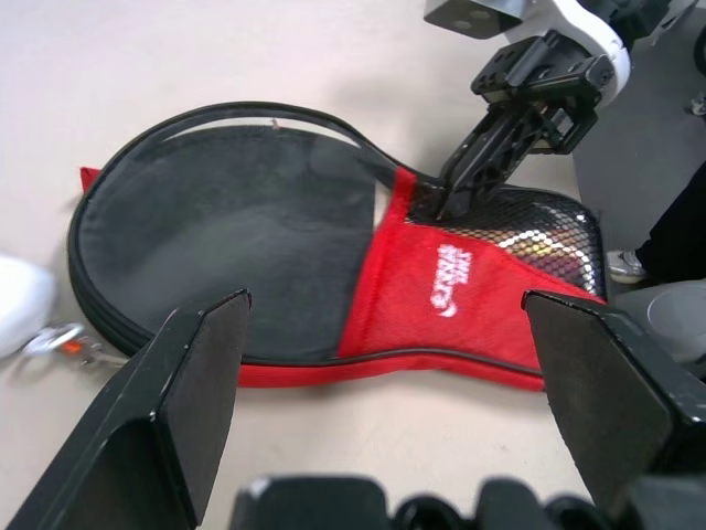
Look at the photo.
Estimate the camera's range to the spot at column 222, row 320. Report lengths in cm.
8.5 cm

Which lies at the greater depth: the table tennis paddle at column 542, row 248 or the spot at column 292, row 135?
the spot at column 292, row 135

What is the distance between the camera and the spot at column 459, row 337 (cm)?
19.8 cm

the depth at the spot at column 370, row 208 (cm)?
25.0 cm

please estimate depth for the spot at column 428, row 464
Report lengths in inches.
7.0 in

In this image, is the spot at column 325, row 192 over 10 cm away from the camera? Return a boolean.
true

